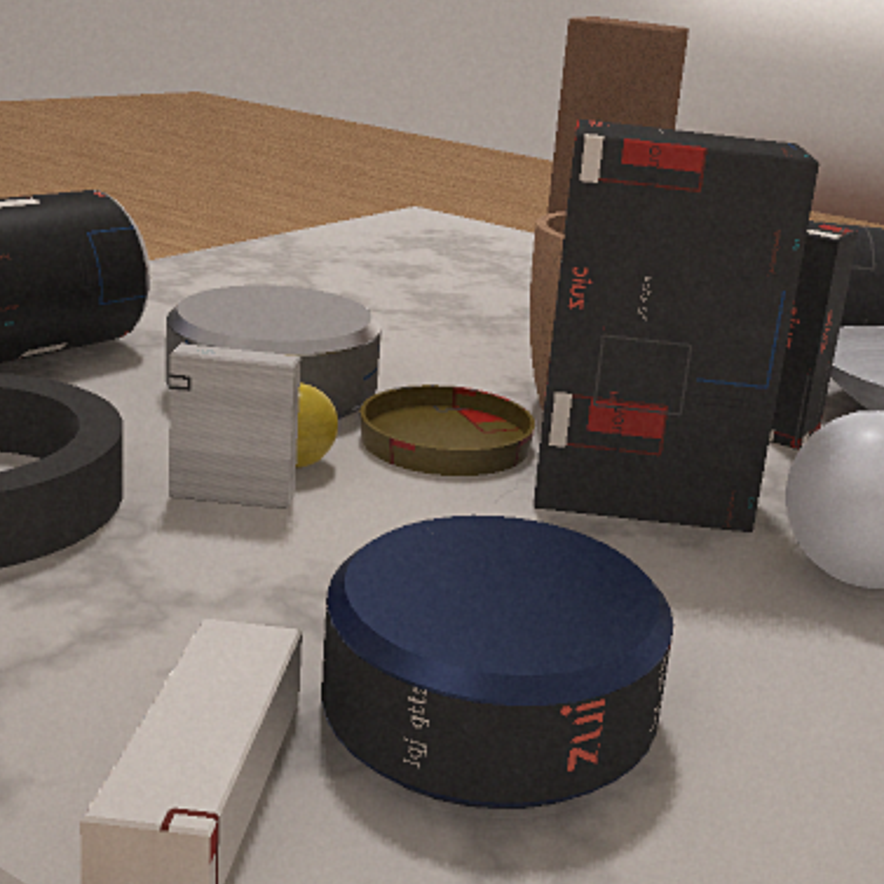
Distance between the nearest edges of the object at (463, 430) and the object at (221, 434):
4.4 centimetres
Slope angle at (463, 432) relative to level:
0°
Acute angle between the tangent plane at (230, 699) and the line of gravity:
90°
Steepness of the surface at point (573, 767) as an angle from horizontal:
90°
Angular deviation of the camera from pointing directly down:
67°
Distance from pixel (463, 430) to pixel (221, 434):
11.1 centimetres
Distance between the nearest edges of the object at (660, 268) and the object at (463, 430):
0.5 centimetres
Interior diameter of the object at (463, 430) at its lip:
6.4 centimetres
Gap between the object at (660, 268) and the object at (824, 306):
5.4 centimetres
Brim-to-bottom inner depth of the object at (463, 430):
0.8 centimetres
